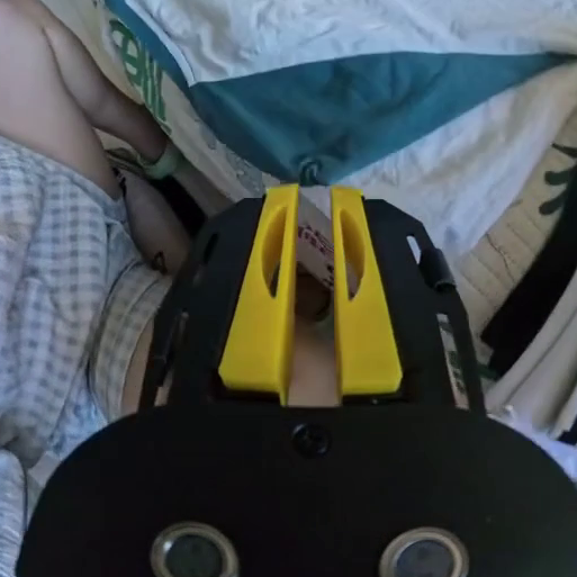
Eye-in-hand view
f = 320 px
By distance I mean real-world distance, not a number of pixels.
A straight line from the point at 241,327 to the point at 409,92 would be 183 mm long.
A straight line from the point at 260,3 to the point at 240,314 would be 246 mm long.
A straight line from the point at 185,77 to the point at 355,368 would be 284 mm long.
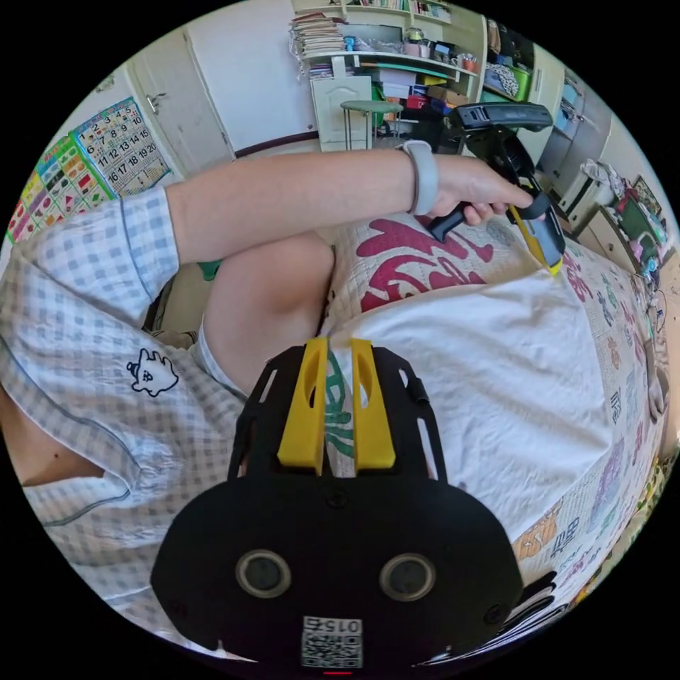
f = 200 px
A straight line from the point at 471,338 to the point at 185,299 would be 1252 mm long.
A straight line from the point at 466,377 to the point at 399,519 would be 161 mm long.
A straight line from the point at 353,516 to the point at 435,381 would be 151 mm long.
